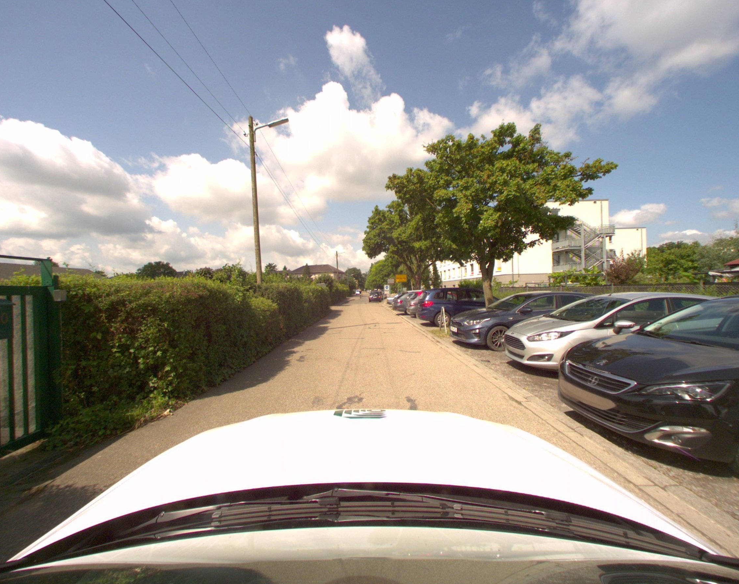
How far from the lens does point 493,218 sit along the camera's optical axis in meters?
8.47

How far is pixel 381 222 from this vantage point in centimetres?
2499

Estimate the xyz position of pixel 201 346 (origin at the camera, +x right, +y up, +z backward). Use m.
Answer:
(-2.66, -0.85, -4.93)

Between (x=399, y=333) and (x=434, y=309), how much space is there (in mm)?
2500

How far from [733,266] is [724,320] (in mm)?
8040

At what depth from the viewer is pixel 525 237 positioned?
39.7ft

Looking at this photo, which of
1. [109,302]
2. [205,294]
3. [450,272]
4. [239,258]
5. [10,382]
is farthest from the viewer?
[450,272]

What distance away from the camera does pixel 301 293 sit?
12.8 meters

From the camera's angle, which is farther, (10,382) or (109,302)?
(109,302)

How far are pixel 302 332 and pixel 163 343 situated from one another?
7.80m

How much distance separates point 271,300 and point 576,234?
42.9 metres

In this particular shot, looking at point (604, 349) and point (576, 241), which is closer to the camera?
point (604, 349)

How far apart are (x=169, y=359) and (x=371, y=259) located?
23255 mm

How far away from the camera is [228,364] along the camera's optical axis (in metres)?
5.89

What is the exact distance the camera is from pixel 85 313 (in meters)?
3.92

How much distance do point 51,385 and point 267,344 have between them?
4.90 m

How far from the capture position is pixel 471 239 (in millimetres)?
10834

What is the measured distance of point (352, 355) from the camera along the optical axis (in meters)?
7.60

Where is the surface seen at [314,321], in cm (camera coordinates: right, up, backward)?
(-278, -149, -1595)

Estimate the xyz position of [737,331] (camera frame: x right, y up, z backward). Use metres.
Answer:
(4.63, -0.48, -4.22)

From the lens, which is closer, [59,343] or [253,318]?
[59,343]

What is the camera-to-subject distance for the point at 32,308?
342cm

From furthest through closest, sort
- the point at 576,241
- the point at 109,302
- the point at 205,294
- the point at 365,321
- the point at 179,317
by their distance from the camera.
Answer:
1. the point at 576,241
2. the point at 365,321
3. the point at 205,294
4. the point at 179,317
5. the point at 109,302
